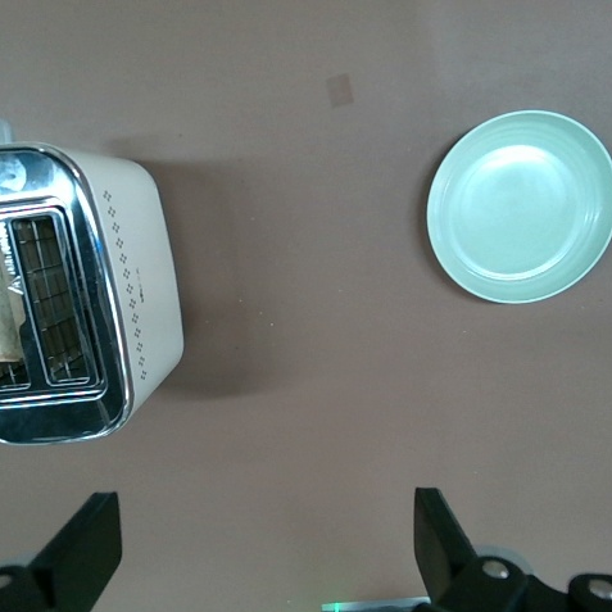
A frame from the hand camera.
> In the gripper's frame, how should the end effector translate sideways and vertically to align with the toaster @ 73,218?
It's 166 millimeters to the left and 116 millimeters up.
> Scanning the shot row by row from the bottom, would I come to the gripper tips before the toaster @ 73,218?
Yes.
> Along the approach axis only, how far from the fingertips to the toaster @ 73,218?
229 millimeters in the pointing direction.
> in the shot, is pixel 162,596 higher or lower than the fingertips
Pixel 162,596 is lower in the shot.
